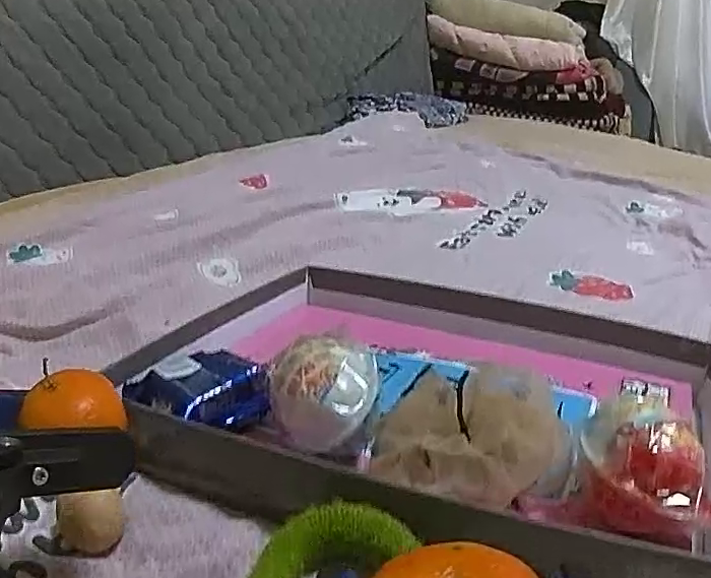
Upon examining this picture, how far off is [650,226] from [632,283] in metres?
0.196

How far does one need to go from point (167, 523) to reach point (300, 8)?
1.335 meters

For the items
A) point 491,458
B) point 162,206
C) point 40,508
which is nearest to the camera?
point 491,458

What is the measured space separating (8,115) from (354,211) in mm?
532

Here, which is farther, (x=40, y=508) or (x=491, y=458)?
(x=40, y=508)

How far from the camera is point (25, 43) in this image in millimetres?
773

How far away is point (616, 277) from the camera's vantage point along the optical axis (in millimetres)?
552

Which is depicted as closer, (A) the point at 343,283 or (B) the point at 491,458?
(B) the point at 491,458

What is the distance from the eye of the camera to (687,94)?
2386mm

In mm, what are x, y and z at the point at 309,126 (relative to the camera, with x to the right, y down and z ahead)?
(-113, -377, 1410)

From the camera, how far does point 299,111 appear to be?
1.376 meters

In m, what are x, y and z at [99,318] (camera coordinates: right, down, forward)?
(-0.196, 0.015, 0.449)

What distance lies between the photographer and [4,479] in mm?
134

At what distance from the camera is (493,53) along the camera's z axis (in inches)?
75.17

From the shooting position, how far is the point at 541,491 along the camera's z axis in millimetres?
213

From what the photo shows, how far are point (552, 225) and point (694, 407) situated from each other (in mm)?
383

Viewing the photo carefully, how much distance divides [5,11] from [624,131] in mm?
2154

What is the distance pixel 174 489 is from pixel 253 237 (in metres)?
0.352

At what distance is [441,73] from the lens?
6.640 ft

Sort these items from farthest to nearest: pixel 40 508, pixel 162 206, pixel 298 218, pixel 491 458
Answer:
pixel 162 206 → pixel 298 218 → pixel 40 508 → pixel 491 458

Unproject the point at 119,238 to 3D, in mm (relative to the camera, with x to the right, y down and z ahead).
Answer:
(-243, -60, 611)

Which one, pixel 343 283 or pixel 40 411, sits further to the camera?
pixel 343 283

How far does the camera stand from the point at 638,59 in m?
2.435
